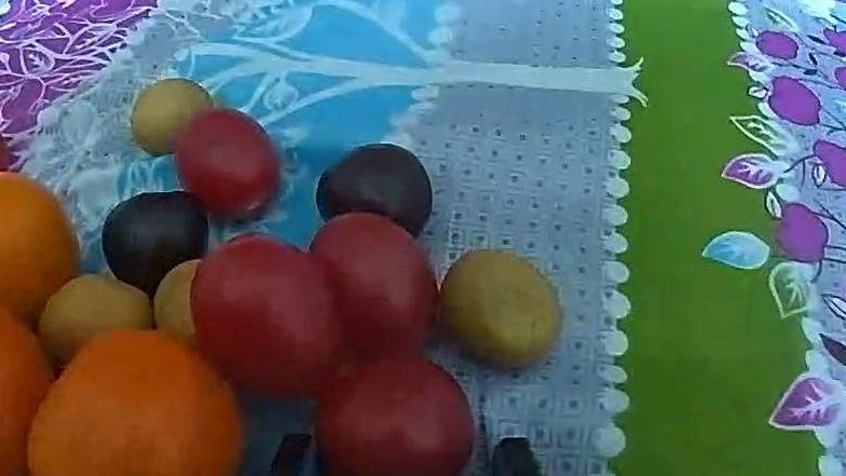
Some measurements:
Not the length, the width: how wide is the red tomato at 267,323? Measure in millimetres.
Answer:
25
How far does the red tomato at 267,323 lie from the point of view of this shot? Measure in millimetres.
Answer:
110
